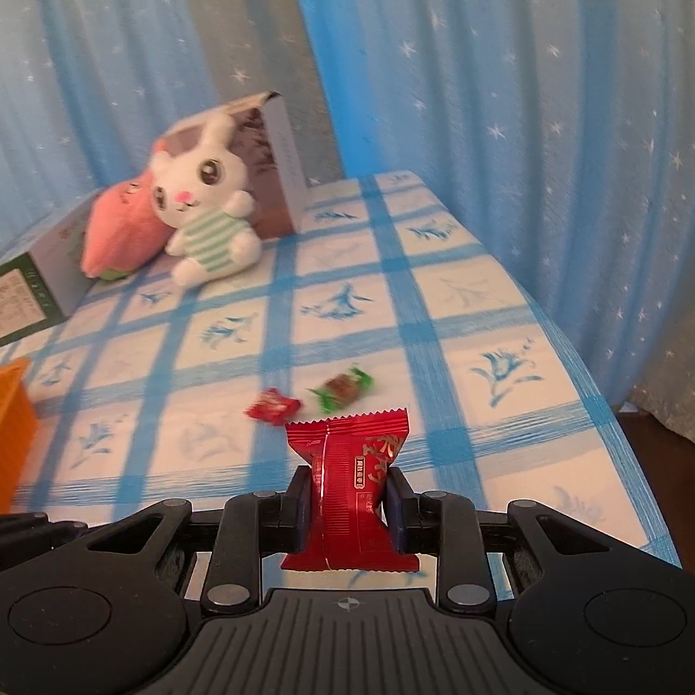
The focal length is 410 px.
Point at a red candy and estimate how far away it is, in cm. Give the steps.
Position in the image: (273, 406)
Opposite edges: (266, 423), (280, 392)
Apparent size = √((280 − 266)² + (423 − 392)²) = 34 px
Physical size ≈ 2.4 cm
Depth = focal length × physical size ÷ apparent size = 410 × 2.4 ÷ 34 = 28.9 cm
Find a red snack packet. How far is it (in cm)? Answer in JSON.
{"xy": [352, 488], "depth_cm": 12.7}
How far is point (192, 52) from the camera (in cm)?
52.3
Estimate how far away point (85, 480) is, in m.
0.29
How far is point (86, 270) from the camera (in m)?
0.46
